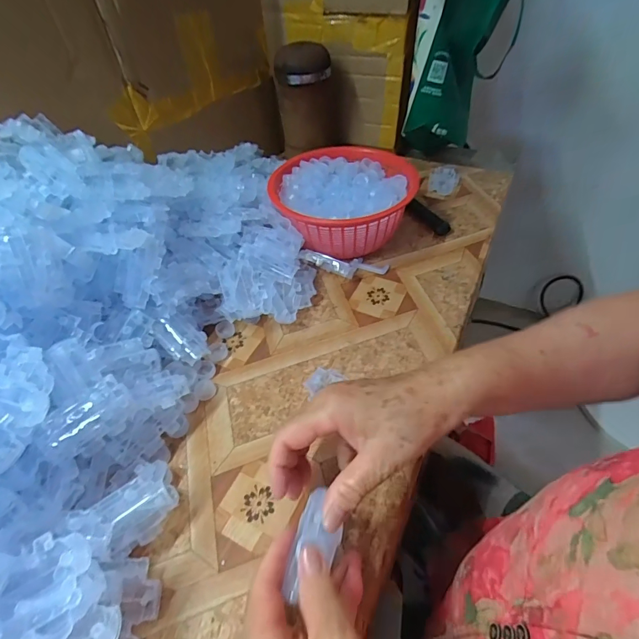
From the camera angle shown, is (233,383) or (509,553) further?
(233,383)

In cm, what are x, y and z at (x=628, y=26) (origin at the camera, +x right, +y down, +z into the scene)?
(57.5, -54.6, 78.7)

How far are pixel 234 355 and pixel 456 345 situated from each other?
23.5cm

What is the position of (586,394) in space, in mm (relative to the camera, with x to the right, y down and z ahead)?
(211, 60, 334)

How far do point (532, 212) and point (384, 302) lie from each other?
87.0cm

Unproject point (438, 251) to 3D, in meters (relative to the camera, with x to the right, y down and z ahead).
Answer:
(0.156, -0.089, 0.554)

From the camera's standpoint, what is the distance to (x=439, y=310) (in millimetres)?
478

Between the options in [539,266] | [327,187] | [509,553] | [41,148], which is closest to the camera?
[509,553]

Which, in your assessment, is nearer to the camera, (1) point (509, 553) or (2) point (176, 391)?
(1) point (509, 553)

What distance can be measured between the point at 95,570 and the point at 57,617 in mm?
29

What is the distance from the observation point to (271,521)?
331mm

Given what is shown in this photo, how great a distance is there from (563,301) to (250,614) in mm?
1460

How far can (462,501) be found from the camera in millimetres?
488

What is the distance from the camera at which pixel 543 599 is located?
0.823 ft

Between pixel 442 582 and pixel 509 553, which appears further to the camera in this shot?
pixel 442 582

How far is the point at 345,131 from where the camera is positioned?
775mm

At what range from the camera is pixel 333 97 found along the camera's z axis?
0.707m

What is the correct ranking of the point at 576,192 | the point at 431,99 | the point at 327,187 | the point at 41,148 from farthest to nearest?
1. the point at 576,192
2. the point at 431,99
3. the point at 327,187
4. the point at 41,148

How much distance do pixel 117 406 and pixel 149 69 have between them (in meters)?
0.534

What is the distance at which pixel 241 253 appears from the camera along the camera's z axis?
49.5 cm

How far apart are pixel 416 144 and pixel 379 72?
0.132m

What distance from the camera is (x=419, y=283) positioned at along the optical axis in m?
0.513

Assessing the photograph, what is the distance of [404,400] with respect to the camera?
0.915 feet
